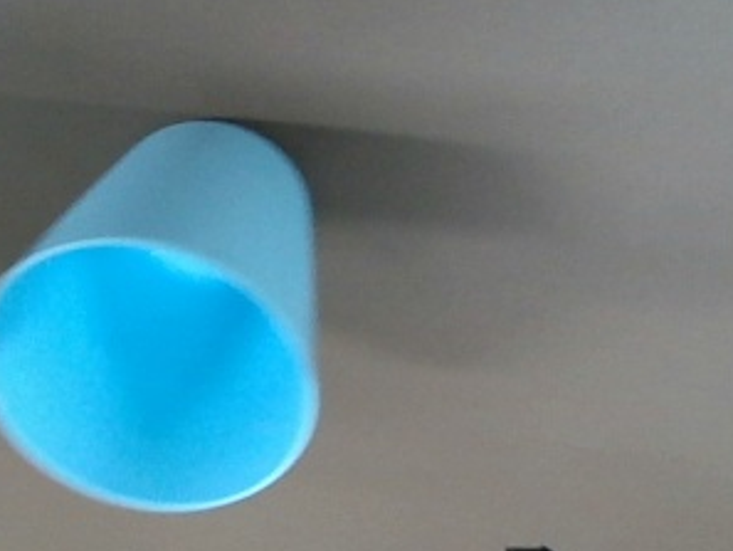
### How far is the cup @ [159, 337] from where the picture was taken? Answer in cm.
Roughly 27.1 cm from the viewpoint.

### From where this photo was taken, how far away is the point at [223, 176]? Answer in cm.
I'd say 22.9 cm.

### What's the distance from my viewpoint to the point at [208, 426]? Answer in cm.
24.5 cm from the camera.

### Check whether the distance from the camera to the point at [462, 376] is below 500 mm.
yes

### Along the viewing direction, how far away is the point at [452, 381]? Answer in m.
Estimated at 0.308 m.

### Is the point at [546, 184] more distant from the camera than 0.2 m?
yes

